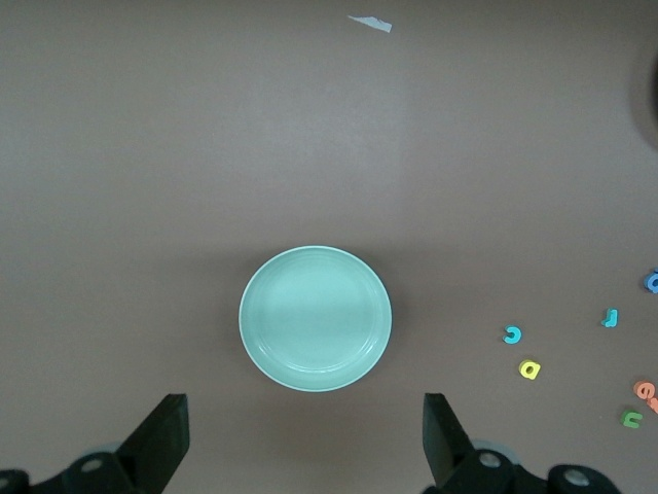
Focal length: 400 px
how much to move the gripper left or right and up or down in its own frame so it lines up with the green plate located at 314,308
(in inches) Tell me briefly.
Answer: Shift 1 in to the left and 2 in down.
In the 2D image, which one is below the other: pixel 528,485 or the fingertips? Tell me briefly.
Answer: Pixel 528,485 appears below the fingertips in the 2D image.
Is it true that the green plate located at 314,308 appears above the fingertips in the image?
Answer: Yes.
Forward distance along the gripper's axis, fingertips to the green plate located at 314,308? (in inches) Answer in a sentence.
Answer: The along-axis distance from the fingertips to the green plate located at 314,308 works out to 14 in.
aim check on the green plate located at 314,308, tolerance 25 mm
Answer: no
